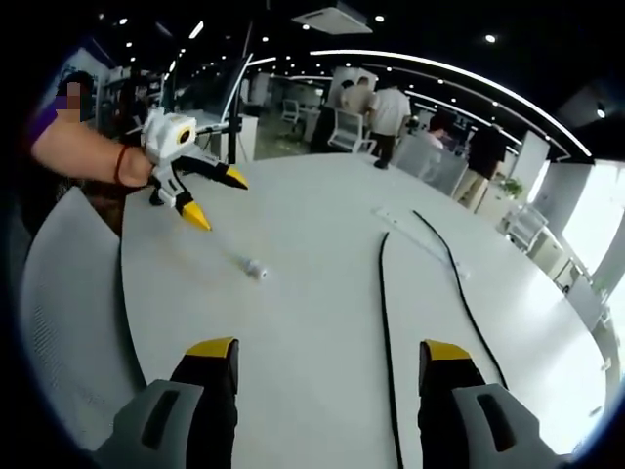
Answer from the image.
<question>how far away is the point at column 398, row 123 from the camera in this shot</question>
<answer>It's about 245.6 cm away.</answer>
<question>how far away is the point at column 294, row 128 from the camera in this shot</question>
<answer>It's about 413.8 cm away.</answer>
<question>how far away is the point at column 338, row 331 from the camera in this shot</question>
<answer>It's about 25.5 cm away.</answer>
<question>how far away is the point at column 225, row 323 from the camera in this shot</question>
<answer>It's about 22.7 cm away.</answer>
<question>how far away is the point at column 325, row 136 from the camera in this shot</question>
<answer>It's about 294.8 cm away.</answer>
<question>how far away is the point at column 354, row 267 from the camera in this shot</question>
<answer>It's about 35.8 cm away.</answer>
